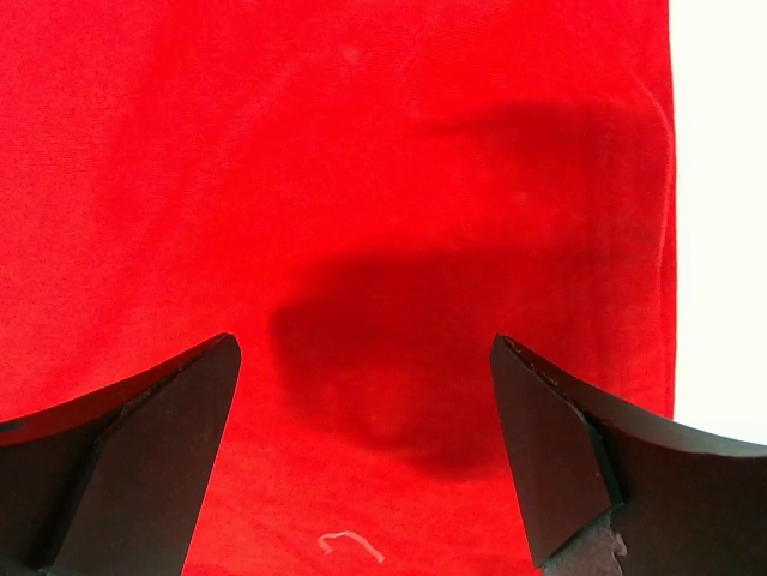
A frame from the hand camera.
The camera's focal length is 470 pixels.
- How far must the jaws travel forward to reach the level of the red cloth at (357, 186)? Roughly is fine.
- Roughly 34 mm.
- Give the lateral move that would center the gripper on the red cloth. Roughly is fine.
- Left: 2 mm.
